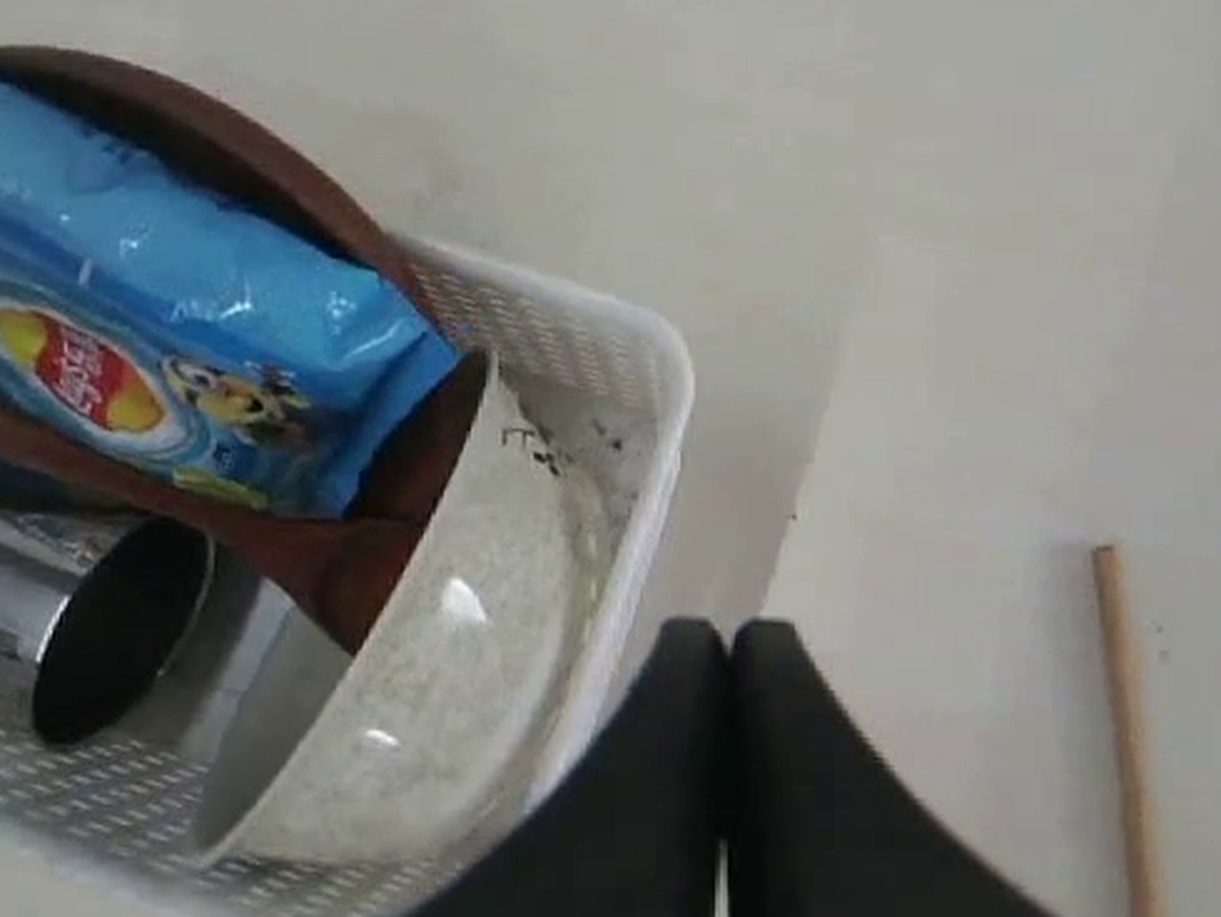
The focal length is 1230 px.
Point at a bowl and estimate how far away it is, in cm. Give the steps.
Position in the image: (382, 756)
Edges: (289, 858), (586, 476)
Size in the image = sqrt((586 - 289)^2 + (858 - 476)^2) = 484 px
Real size: about 9.8 cm
Distance = focal length * real size / size in the image = 1230 * 9.8 / 484 = 24.9 cm
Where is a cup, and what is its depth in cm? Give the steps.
Position in the image: (83, 601)
Edges: (30, 726), (57, 515)
Size in the image = sqrt((57 - 30)^2 + (726 - 515)^2) = 213 px
Real size: about 5.0 cm
Distance = focal length * real size / size in the image = 1230 * 5.0 / 213 = 28.9 cm
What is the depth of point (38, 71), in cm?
24.1
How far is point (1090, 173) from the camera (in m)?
0.354
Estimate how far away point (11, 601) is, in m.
0.290
